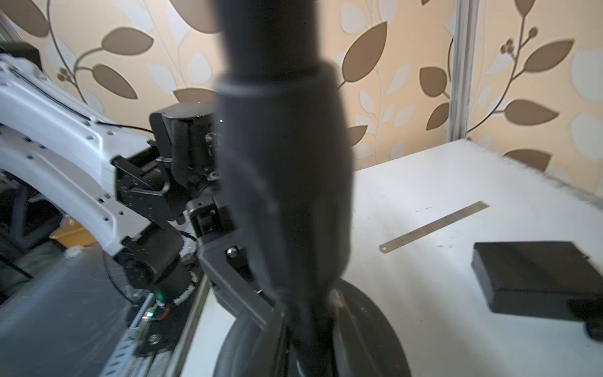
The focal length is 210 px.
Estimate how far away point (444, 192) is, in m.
0.453
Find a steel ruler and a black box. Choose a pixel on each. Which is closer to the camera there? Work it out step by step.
Steel ruler: pixel (434, 224), depth ≈ 39.3 cm
Black box: pixel (538, 276), depth ≈ 23.7 cm
Compare the depths: 23.7 < 39.3
Closer to the camera: black box
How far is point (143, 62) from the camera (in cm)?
52.3
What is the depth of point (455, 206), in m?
0.412
